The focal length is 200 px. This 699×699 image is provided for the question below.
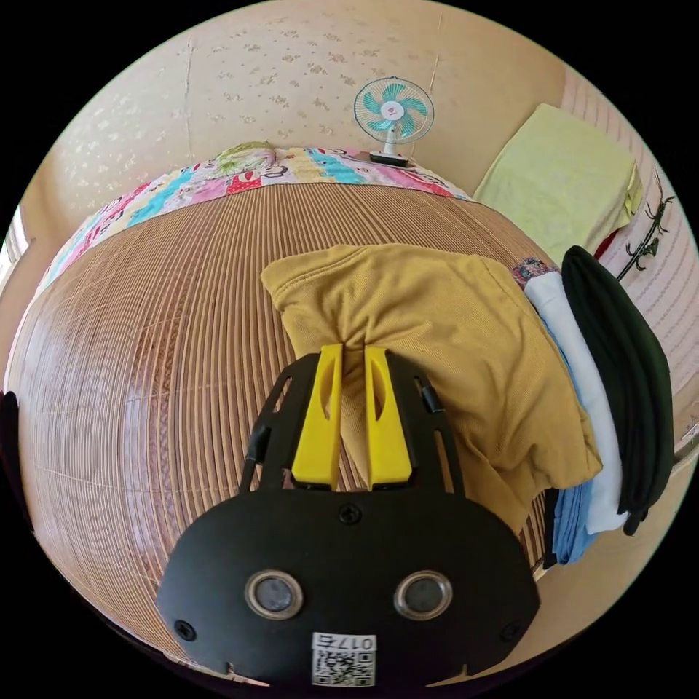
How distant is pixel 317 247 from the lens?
1.044 ft

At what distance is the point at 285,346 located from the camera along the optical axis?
219mm

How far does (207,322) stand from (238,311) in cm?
4.4

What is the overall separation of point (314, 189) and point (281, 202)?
0.466 ft

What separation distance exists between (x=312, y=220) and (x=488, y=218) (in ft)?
2.329

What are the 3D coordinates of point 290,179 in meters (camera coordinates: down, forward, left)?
(-0.606, 0.528, 0.202)

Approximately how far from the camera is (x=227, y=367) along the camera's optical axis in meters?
0.201

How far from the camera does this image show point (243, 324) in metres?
0.228

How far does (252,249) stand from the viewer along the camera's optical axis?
0.993ft

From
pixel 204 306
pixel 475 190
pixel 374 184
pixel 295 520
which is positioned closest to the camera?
pixel 295 520

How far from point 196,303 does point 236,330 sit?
0.302 ft

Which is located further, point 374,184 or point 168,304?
point 374,184

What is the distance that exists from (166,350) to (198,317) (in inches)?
2.39

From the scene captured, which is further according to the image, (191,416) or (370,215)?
(370,215)

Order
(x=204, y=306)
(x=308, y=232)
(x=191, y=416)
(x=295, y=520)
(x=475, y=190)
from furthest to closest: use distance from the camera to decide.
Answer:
(x=475, y=190) > (x=308, y=232) > (x=204, y=306) > (x=191, y=416) > (x=295, y=520)

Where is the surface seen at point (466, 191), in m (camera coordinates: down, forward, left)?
(-1.544, 1.341, -1.097)

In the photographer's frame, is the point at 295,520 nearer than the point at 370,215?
Yes

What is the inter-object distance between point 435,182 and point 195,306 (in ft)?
3.700

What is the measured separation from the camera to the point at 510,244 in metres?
0.496

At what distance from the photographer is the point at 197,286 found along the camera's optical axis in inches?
9.90

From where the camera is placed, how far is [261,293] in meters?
0.254

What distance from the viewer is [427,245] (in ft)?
1.252

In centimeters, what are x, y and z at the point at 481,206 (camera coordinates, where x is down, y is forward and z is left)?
(-68.0, 65.8, -60.2)
